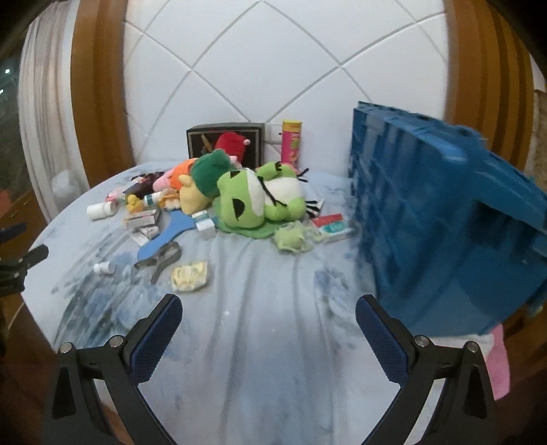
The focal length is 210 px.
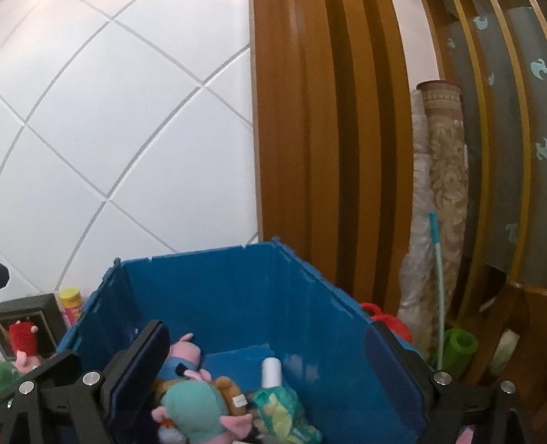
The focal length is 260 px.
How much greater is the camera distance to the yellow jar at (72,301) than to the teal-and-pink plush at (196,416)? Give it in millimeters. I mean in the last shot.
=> About 247 mm
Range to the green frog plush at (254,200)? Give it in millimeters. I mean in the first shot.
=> About 427 mm
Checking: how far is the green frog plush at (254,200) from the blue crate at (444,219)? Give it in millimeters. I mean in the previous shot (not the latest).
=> About 351 mm
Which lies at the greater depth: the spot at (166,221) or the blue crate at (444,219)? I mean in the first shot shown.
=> The spot at (166,221)
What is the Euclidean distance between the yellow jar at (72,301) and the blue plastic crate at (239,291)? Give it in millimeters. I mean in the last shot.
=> About 487 mm
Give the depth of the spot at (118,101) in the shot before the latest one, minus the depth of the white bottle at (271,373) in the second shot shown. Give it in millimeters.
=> 186 mm
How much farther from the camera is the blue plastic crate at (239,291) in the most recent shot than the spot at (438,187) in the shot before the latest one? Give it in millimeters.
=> 519 mm
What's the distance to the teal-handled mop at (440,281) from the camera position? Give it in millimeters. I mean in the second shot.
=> About 791 mm
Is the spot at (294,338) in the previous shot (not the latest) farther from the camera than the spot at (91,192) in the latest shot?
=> No
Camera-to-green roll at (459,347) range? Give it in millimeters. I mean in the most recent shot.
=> About 794 mm
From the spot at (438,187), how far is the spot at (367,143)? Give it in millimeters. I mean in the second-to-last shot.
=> About 264 mm
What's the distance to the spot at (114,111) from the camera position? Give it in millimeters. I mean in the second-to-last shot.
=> About 706 mm
